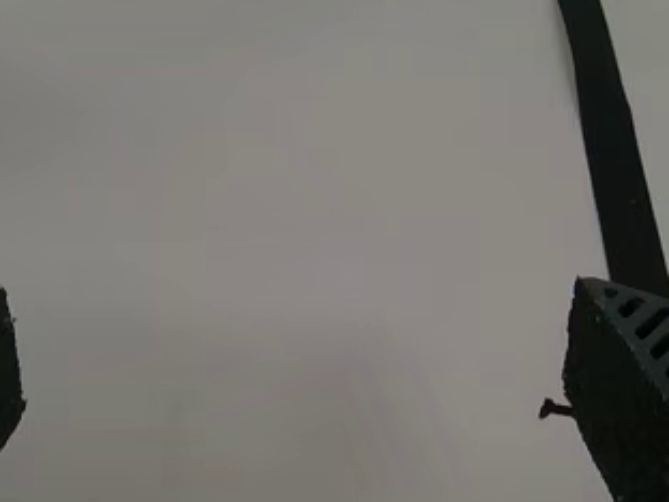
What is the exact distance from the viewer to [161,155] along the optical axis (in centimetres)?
39.4

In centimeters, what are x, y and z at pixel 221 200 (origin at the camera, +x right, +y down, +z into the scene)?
(-4.9, -2.2, 37.5)

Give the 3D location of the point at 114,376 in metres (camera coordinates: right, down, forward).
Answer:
(-0.083, 0.047, 0.316)

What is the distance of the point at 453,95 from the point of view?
0.42 meters

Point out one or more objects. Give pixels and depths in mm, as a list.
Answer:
- strip (601, 104): 415 mm

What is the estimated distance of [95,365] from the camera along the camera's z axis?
31.9 centimetres

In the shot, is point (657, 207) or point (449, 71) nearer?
point (657, 207)

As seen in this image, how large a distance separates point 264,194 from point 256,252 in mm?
34

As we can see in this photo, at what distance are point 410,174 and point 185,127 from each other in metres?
0.11

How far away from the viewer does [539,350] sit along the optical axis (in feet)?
1.06

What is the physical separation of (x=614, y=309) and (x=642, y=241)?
266 millimetres

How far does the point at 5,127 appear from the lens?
0.41 meters

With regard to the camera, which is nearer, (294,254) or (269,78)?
(294,254)

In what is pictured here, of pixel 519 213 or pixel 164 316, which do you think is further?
pixel 519 213

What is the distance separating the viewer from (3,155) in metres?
0.40

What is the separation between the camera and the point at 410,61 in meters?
0.44

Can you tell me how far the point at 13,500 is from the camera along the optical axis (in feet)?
0.93

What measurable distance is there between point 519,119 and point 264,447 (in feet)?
0.68
